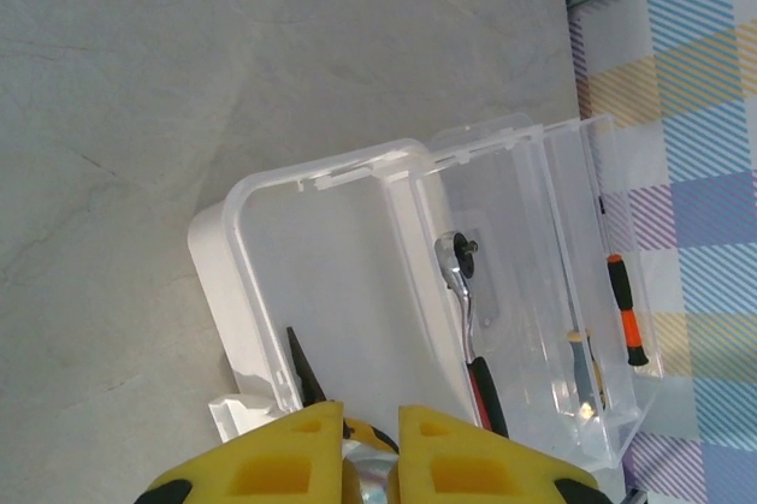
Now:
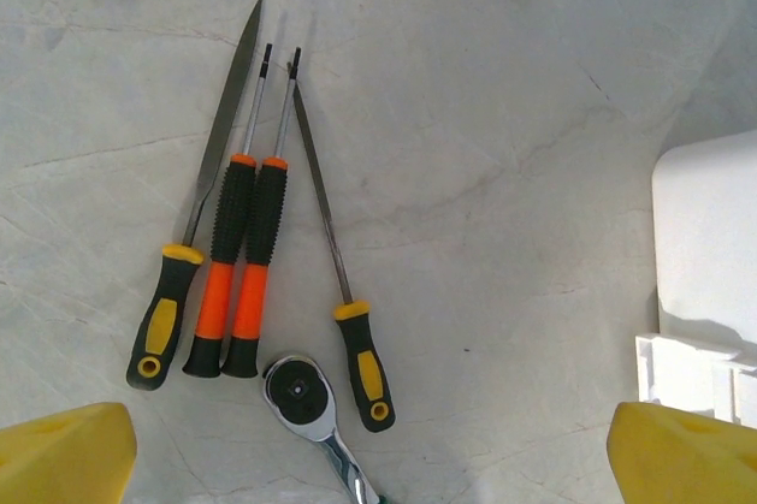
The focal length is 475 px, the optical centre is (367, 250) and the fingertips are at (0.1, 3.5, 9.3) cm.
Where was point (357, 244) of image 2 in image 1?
out of view
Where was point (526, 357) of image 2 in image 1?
[78, 476]
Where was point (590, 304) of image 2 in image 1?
[150, 389]
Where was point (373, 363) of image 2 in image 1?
out of view
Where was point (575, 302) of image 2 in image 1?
[130, 393]
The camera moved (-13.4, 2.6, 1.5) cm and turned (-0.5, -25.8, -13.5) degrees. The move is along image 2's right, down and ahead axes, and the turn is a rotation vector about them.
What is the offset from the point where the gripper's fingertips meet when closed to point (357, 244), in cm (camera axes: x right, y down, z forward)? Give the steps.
Match in image 1: out of view, so can't triangulate
Depth ≈ 22.5 cm
Right of the camera = (x − centre x) × depth ÷ focal length = (357 − 367) × 22.5 ÷ 475 = -0.5 cm
Down from the camera = (y − centre y) × depth ÷ focal length = (244 − 250) × 22.5 ÷ 475 = -0.3 cm
Offset = (right, down, depth) − fingertips = (-0.5, -0.3, 22.5) − (0.1, 3.5, 9.3) = (-0.6, -3.8, 13.2) cm
Between the fingers? no
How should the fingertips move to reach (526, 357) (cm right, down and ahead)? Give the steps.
Match in image 1: (78, 476)
Lens distortion: small
With the camera's turn undone = (78, 476) rotated by (0.5, 25.8, 13.5) degrees = (285, 397)
Disparity in x = 285 − 526 = -241 px
Pixels from centre = 285 − 367 = -82 px
Depth = (focal length × move right − pixels from centre × move ahead) ÷ disparity = (475 × (-13.4) − (-82) × 1.5) ÷ (-241) = (-6365 − (-123)) ÷ (-241) = -6242 ÷ (-241) = 25.9 cm
Right of the camera = (x − centre x) × depth ÷ focal length = (526 − 367) × 25.9 ÷ 475 = 8.7 cm
Down from the camera = (y − centre y) × depth ÷ focal length = (357 − 250) × 25.9 ÷ 475 = 5.8 cm
Offset = (right, down, depth) − fingertips = (8.7, 5.8, 25.9) − (0.1, 3.5, 9.3) = (8.6, 2.3, 16.6) cm
Between the fingers? no
